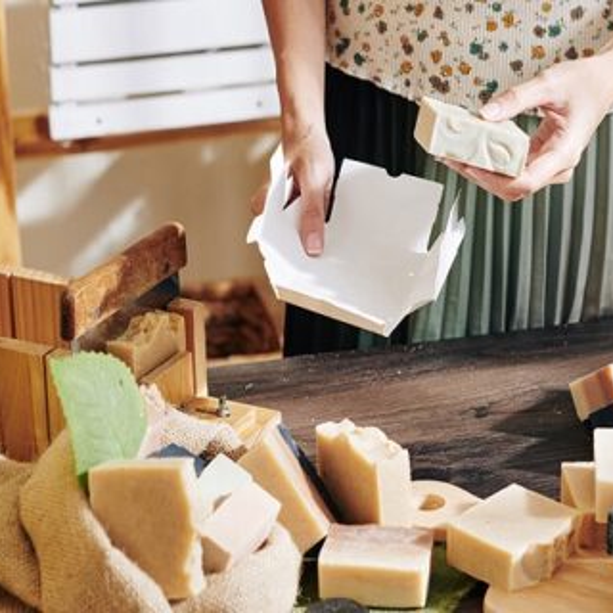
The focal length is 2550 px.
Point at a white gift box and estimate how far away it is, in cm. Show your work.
Location: (359, 248)
Opposite edges: (246, 240), (456, 251)
Apparent span = √((456 − 246)² + (251 − 240)²) = 210 px
True span ≈ 15.6 cm
Depth = focal length × true span / apparent span = 2550 × 15.6 / 210 = 189.4 cm
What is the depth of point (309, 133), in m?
2.025
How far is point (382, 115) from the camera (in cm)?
215.3
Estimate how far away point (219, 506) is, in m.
1.521
